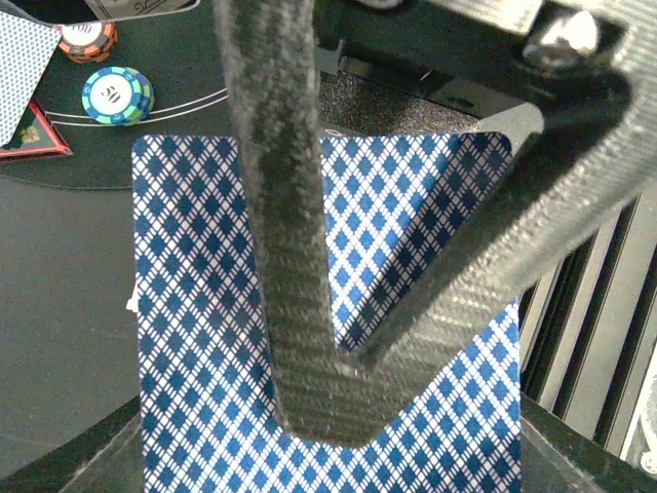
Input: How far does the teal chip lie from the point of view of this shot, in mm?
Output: Roughly 268 millimetres.
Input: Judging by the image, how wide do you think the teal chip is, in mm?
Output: That'd be about 48 millimetres.
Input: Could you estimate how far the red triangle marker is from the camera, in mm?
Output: Estimated at 270 millimetres.
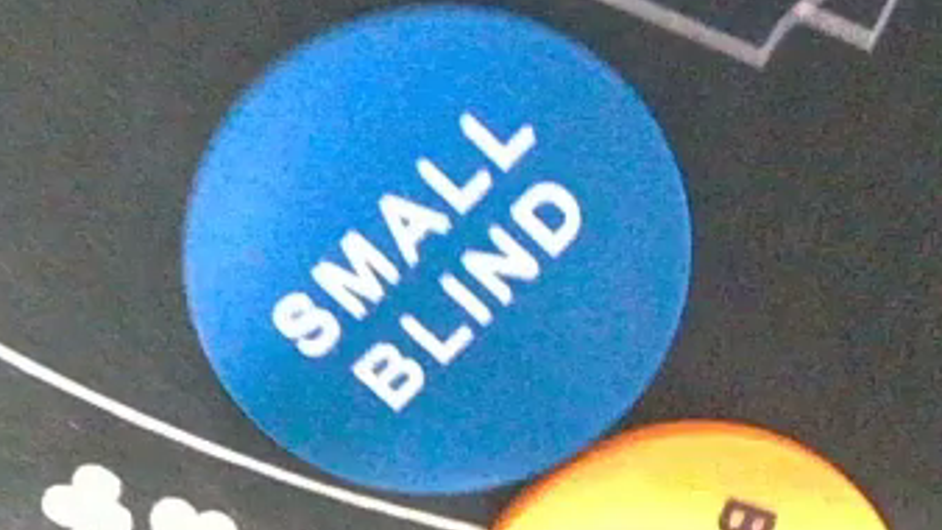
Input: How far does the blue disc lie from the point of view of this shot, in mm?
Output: Roughly 105 millimetres.
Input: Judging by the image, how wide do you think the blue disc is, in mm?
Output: That'd be about 49 millimetres.
